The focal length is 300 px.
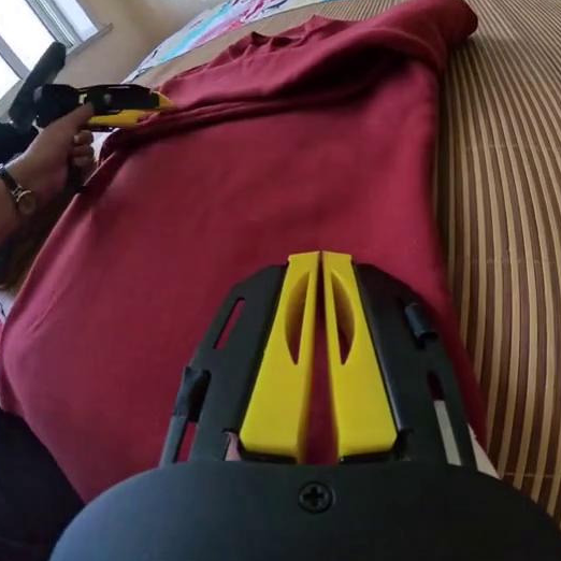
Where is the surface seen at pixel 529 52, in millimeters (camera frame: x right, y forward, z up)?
(236, 172, 221)

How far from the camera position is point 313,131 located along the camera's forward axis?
204mm

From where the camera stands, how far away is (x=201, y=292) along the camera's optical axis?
17.2 centimetres

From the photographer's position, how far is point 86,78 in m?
1.116

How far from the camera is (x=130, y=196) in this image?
26.1 centimetres

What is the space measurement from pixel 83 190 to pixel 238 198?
0.223 m

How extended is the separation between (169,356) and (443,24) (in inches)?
13.07

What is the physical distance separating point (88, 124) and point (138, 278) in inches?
7.82

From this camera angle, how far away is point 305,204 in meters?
0.171

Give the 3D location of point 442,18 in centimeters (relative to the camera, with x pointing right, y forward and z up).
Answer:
(13.5, 17.5, 22.8)

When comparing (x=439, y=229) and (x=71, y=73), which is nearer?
(x=439, y=229)

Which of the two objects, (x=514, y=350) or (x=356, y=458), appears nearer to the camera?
(x=356, y=458)

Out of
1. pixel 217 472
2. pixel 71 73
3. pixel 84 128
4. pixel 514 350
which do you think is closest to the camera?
pixel 217 472

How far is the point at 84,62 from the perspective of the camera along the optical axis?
3.535ft

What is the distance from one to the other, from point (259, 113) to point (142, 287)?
0.177m

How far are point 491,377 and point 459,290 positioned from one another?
1.63 inches

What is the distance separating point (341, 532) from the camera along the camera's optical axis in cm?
4.0

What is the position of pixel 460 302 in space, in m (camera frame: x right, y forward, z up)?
(0.079, 0.117, -0.011)

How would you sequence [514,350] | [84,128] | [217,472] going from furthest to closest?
1. [84,128]
2. [514,350]
3. [217,472]

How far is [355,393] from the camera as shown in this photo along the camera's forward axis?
69mm

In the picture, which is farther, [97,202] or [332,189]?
[97,202]

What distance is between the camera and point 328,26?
0.309m

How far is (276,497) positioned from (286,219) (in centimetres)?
14.6
